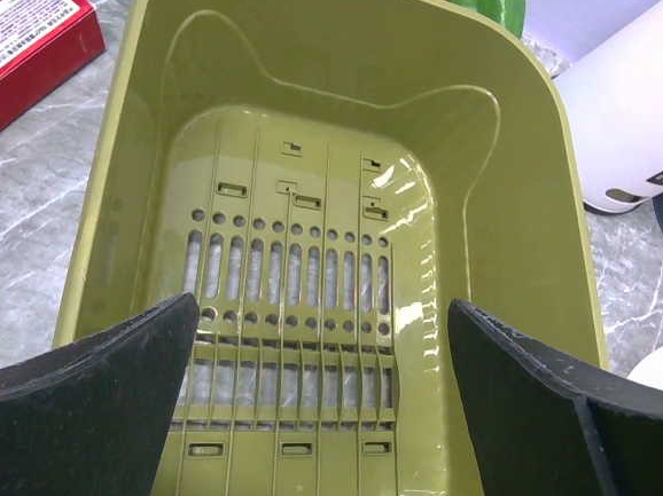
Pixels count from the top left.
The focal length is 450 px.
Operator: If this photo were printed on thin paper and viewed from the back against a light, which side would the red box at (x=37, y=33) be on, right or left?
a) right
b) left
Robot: a
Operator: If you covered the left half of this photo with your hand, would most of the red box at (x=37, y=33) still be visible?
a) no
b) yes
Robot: a
